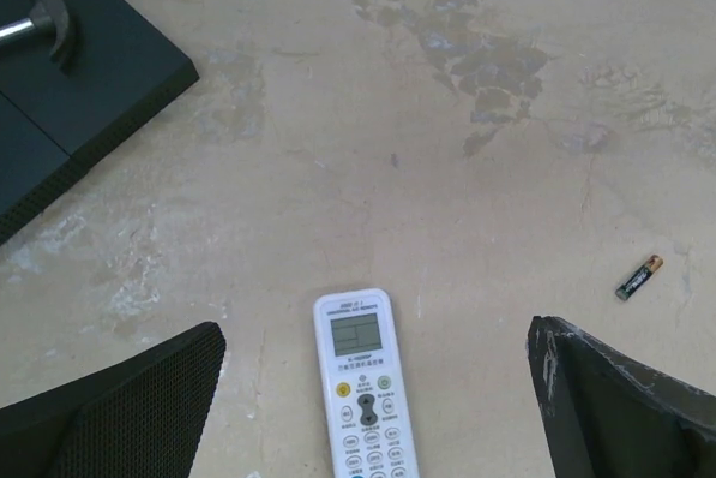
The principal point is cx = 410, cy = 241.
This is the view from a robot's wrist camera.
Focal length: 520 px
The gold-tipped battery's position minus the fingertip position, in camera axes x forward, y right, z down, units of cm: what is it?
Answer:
[22.7, 18.7, -0.8]
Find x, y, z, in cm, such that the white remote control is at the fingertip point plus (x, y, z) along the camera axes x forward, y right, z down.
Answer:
[17.4, -2.7, 2.6]
